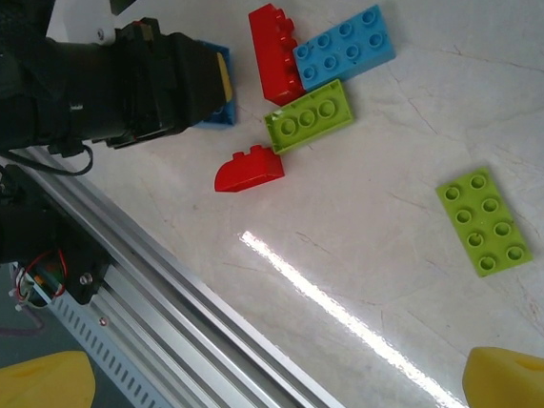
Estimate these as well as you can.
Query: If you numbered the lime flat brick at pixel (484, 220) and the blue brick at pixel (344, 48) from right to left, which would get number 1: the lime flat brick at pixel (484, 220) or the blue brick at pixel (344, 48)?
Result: the lime flat brick
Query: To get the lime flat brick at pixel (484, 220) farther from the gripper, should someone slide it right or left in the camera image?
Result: right
